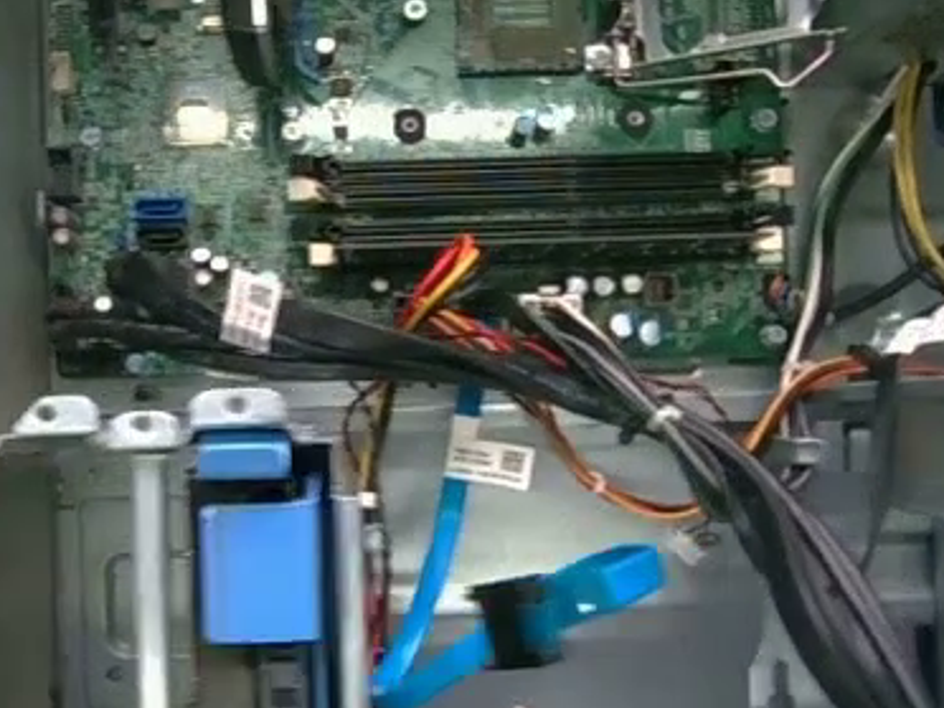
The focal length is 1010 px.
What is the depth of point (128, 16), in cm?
33.2
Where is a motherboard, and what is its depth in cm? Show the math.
Position in the image: (369, 21)
Edge pixels: (49, 74), (782, 74)
Size in the image = 782 − 49 = 733 px
Real size ≈ 23.6 cm
Depth = focal length × real size / size in the image = 1010 × 23.6 / 733 = 32.5 cm
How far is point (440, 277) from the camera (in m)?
0.27
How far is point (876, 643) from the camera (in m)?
0.23
